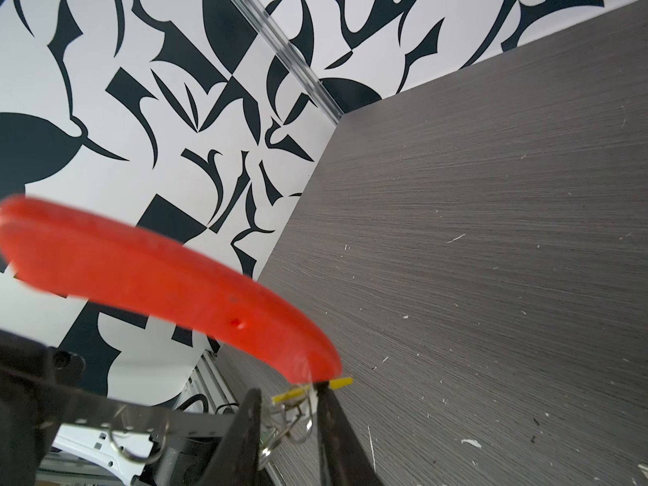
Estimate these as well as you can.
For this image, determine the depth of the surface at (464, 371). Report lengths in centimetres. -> 30.3 centimetres
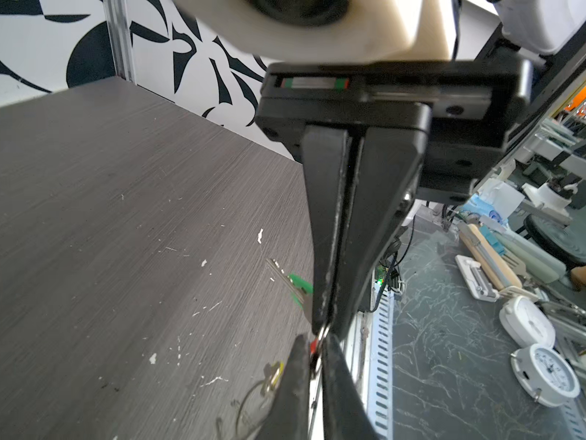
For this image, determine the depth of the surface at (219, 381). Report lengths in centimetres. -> 32.4 centimetres
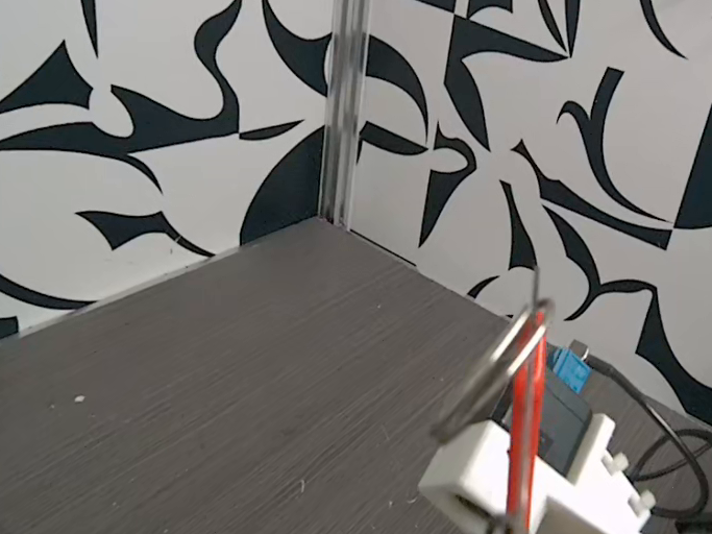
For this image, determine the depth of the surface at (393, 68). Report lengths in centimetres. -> 91.5 centimetres
